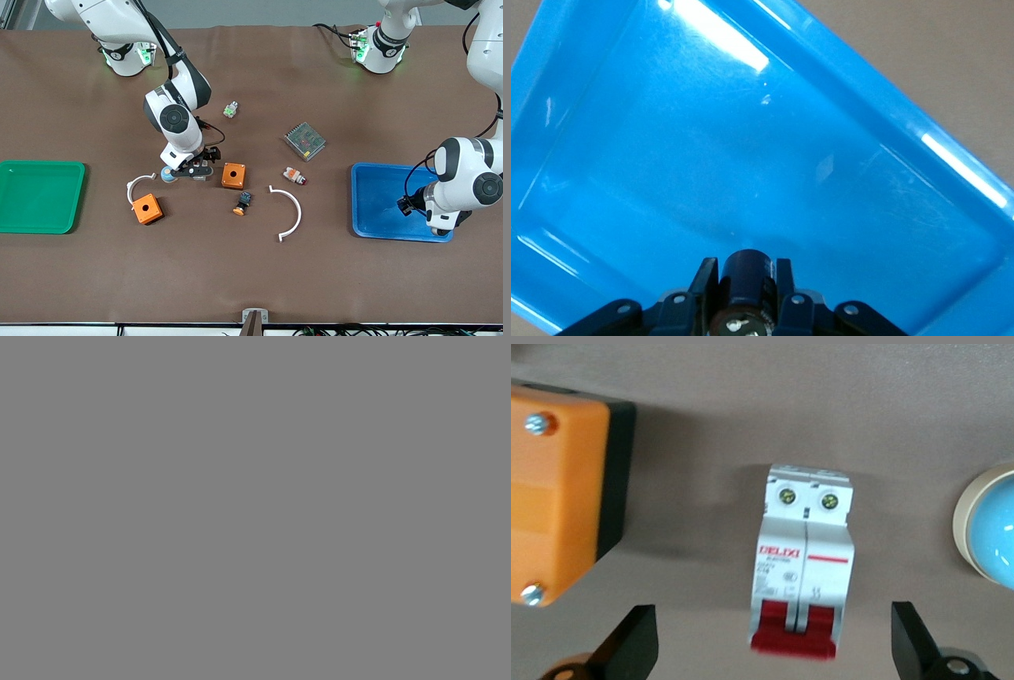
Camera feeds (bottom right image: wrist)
Q1. I need to center on the circuit breaker @ (804, 559). Shift left or right?
A1. My answer: right.

Q2. On the wrist camera, does the arm need to shift up or down to be pointed dead at the orange box @ (541, 489)?
A2. Camera frame says up.

Q3. How far to the side of the end effector does the orange box @ (541, 489) lie in centimeters?
A3. About 8.1 cm left.

Q4. How far is the orange box @ (541, 489) from where the picture was taken in centimeters?
A4. It's roughly 14.0 cm from the lens.

Q5. camera to the circuit breaker @ (804, 559) distance pls
Give it in centimeters.
A5. I'd estimate 14.4 cm.

